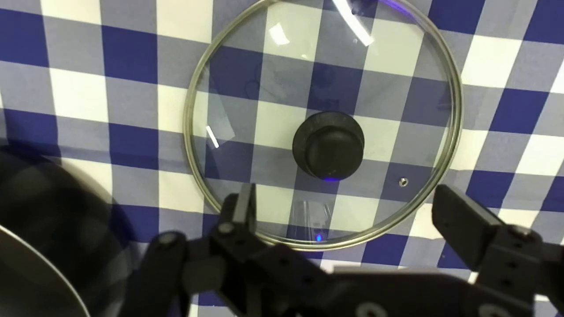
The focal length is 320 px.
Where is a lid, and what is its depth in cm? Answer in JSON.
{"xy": [324, 101], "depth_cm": 28.6}
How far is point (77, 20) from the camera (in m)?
0.254
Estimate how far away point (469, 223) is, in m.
0.131
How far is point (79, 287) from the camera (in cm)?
23.2
